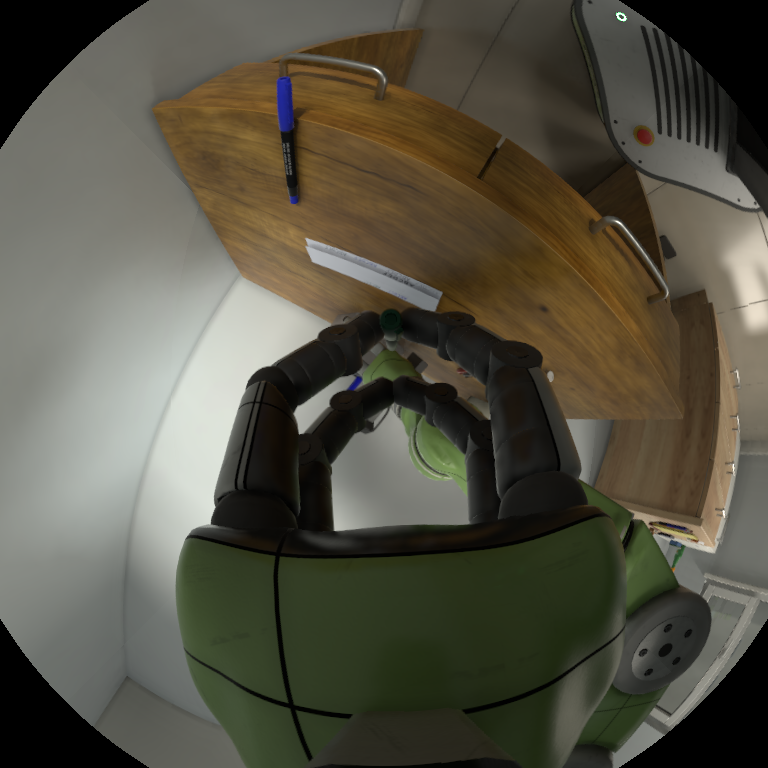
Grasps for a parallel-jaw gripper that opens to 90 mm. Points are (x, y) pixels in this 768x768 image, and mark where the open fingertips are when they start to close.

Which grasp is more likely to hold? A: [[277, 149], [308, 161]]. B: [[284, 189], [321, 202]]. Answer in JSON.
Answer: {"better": "A", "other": "off_balance"}

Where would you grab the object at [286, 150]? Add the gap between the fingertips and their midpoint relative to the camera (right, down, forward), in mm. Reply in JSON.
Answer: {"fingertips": [[277, 144], [306, 152]], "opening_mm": 32, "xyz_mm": [-76, -194, 154]}

